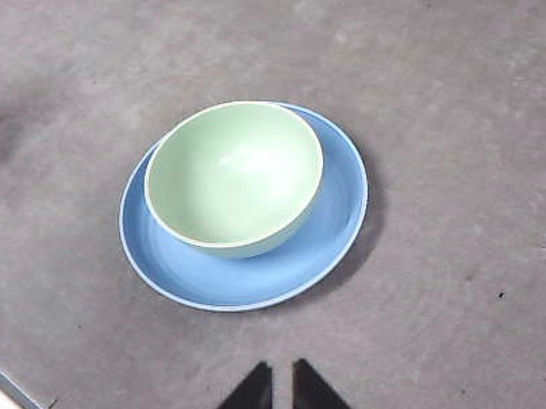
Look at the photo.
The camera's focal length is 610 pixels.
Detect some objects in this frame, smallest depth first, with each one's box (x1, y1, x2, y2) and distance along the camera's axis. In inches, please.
1. blue plate: [119, 104, 368, 312]; 18.5 in
2. light green bowl: [145, 101, 323, 258]; 19.9 in

